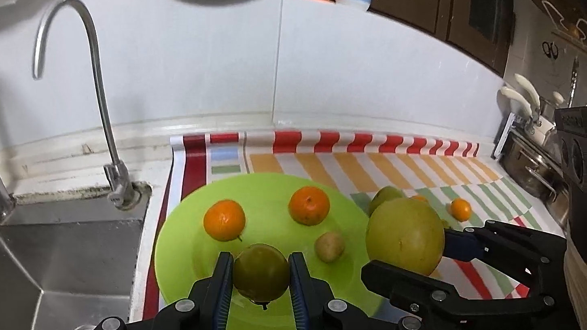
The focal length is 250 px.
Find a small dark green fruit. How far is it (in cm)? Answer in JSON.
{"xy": [261, 271], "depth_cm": 10.5}
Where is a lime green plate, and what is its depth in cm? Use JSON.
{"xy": [179, 244], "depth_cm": 22.0}
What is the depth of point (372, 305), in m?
0.177
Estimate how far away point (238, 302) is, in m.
0.190
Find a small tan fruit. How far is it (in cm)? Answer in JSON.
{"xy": [329, 246], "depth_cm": 22.1}
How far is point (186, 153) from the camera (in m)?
0.366
